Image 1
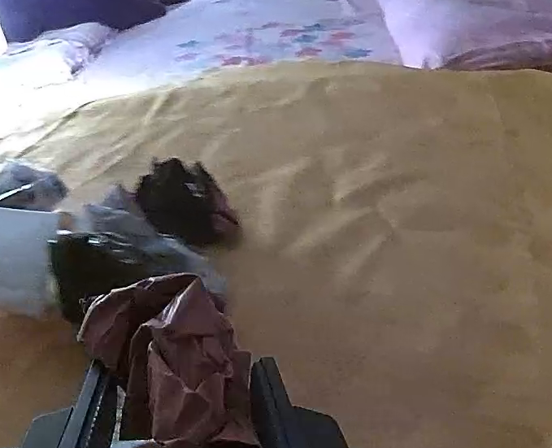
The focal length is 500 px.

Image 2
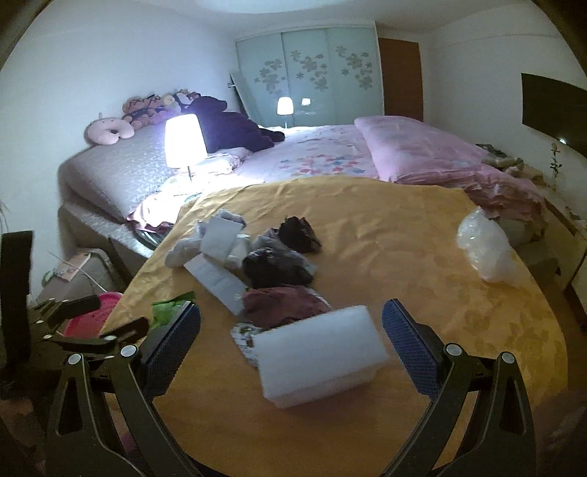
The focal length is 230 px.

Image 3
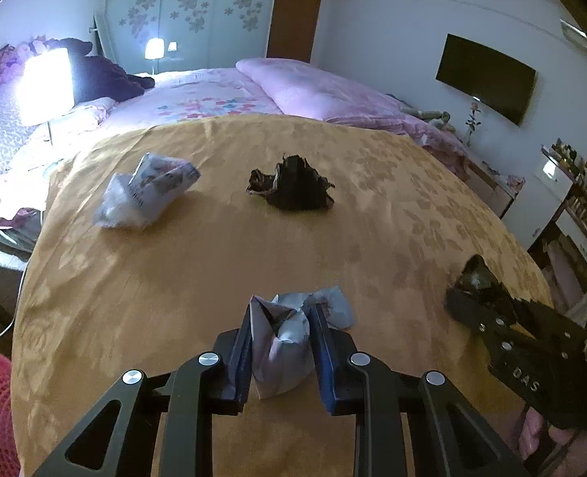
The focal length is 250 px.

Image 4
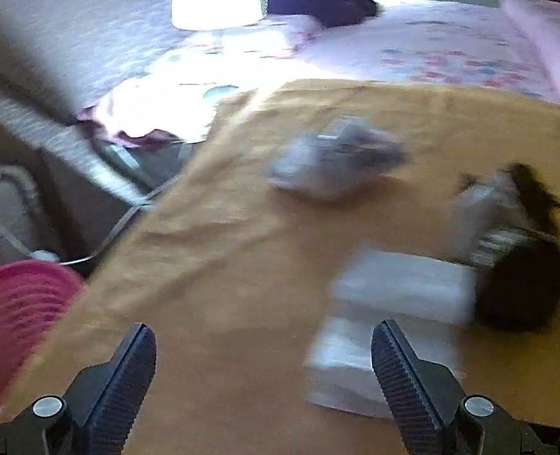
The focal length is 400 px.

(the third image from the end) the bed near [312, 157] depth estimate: 43.9 in
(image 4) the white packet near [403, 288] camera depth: 6.8 in
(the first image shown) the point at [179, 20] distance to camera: 52.7 in
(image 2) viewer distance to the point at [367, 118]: 66.6 in
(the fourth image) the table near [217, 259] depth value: 8.7 in
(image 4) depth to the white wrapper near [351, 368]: 5.6 in
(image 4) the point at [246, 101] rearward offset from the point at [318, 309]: 9.2 in
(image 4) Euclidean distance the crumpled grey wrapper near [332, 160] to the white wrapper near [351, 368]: 5.2 in
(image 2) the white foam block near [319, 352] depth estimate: 4.7 in
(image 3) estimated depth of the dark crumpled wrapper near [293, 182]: 7.6 in
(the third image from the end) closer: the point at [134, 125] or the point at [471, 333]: the point at [471, 333]
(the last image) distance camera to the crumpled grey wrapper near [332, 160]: 9.2 in
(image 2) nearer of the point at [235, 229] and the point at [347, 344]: the point at [347, 344]
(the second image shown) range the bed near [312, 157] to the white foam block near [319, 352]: 43.9 in
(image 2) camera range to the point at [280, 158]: 46.5 in
